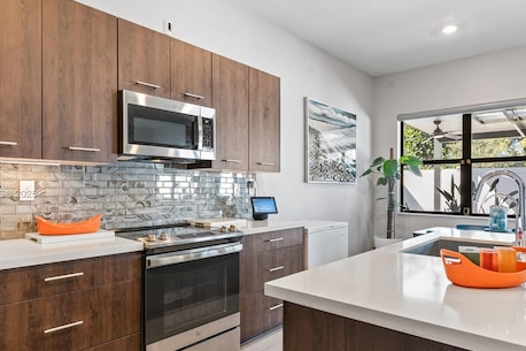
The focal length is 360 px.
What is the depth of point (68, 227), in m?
2.014
